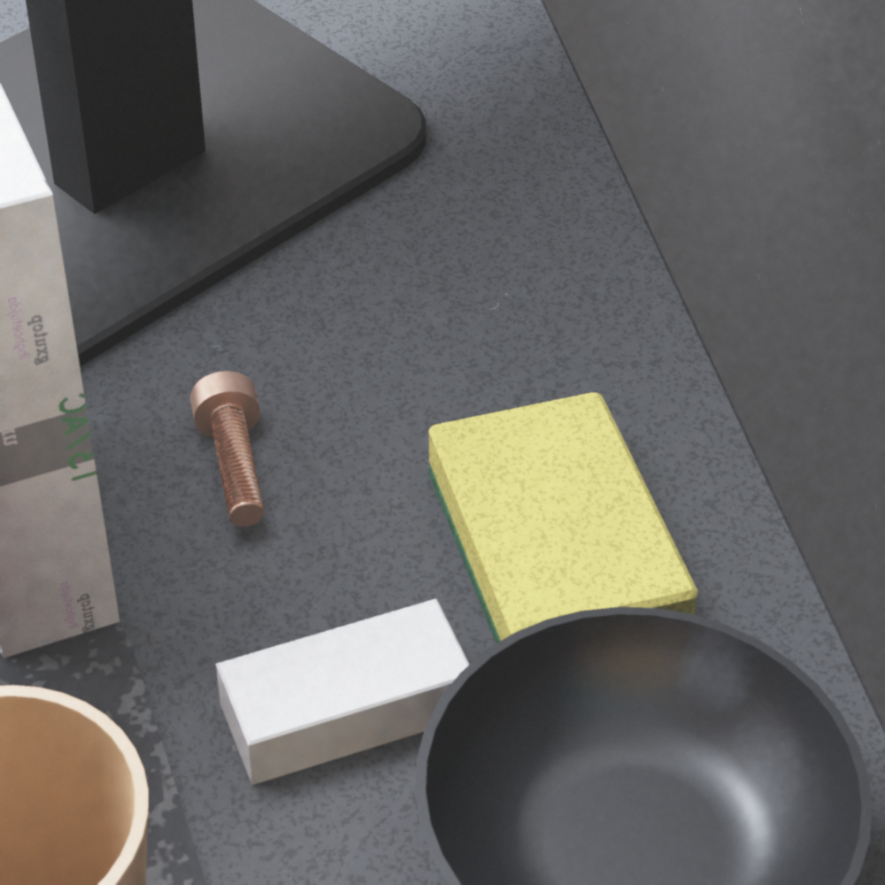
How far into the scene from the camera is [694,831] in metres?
0.626

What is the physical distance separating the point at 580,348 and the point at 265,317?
0.116m

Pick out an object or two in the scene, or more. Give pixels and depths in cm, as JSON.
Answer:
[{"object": "sponge", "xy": [553, 515], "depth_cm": 68.4}]

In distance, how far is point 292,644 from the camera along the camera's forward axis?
65.0 centimetres

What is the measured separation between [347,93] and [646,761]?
337 mm

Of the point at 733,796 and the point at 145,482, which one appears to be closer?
the point at 733,796

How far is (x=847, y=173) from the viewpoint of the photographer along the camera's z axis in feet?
3.297

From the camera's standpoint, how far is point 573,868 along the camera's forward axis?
2.023 feet

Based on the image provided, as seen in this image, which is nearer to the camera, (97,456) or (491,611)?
(491,611)

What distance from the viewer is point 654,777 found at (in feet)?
2.096

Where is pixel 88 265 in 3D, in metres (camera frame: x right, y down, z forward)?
(-0.131, -0.066, 0.786)

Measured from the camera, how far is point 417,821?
632mm

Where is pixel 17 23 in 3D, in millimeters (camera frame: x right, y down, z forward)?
(-181, -179, 907)

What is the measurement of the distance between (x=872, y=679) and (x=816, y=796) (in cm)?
48.0

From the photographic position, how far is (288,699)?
63.5 centimetres

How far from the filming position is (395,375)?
762 millimetres

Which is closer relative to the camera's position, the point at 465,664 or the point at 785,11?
the point at 465,664

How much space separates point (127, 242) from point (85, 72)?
0.068 m
